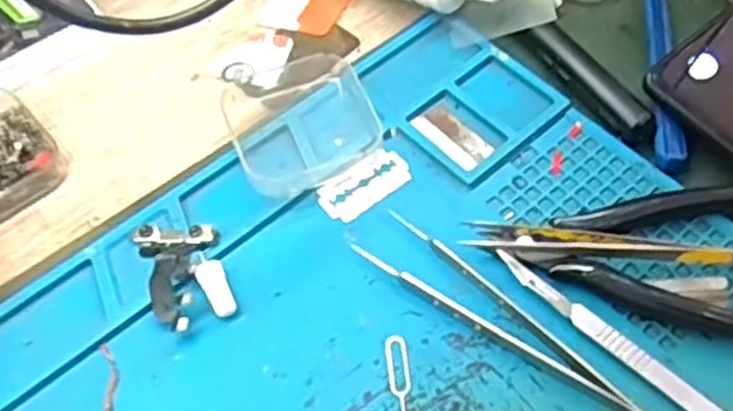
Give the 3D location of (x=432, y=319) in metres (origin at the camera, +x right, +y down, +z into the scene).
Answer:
(0.027, 0.046, 0.329)

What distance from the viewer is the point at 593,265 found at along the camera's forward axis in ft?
1.088

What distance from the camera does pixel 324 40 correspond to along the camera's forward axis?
42.5cm

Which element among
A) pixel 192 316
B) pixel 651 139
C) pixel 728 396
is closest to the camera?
pixel 728 396

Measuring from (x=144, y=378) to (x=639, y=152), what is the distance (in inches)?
9.21

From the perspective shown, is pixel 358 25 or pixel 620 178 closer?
pixel 620 178

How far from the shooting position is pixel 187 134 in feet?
1.315

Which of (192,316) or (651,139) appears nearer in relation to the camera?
(192,316)

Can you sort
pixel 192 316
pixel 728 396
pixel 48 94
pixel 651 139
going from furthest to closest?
pixel 48 94 > pixel 651 139 > pixel 192 316 > pixel 728 396

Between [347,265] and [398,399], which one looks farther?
[347,265]

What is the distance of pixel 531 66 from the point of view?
1.309 feet

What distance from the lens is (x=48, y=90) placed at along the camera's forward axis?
1.364ft

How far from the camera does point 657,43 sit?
15.72 inches

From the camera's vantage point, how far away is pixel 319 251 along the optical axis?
0.352 metres

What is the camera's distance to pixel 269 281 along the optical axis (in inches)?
13.57

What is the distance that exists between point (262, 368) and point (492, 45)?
19.6cm

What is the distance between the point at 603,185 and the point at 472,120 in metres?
0.069

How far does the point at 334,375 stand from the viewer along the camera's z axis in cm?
32.0

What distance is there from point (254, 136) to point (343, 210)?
0.181 feet

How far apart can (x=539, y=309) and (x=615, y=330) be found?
1.23 inches

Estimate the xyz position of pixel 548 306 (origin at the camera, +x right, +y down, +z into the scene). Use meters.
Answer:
(0.073, 0.041, 0.324)

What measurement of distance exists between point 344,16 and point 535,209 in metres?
0.151

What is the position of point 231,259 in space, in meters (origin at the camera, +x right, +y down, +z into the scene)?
(-0.056, 0.023, 0.351)
